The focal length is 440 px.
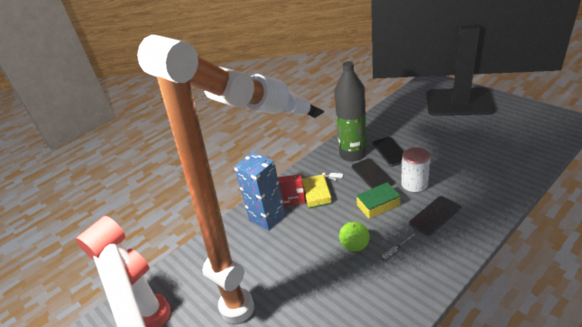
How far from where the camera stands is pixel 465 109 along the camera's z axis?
1.526m

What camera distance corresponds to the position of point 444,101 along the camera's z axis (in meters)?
1.583

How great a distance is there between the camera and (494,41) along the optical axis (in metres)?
1.428

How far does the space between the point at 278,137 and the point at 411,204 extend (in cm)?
153.6

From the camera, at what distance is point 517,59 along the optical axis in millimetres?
1450

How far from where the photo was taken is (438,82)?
1710mm

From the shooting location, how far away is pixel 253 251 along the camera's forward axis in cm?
116.3

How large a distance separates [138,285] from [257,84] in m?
0.501

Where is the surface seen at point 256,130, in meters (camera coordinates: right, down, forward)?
(-0.211, -0.205, 2.773)

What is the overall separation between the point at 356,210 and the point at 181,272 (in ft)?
1.634

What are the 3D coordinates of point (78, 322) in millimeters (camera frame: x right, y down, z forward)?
(-515, 385, 1062)

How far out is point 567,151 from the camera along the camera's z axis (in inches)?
51.24

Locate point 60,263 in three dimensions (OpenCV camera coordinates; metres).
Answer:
(-1.090, 0.476, 2.096)

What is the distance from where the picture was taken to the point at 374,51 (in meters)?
1.514

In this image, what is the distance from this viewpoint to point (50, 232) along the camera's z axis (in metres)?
2.279
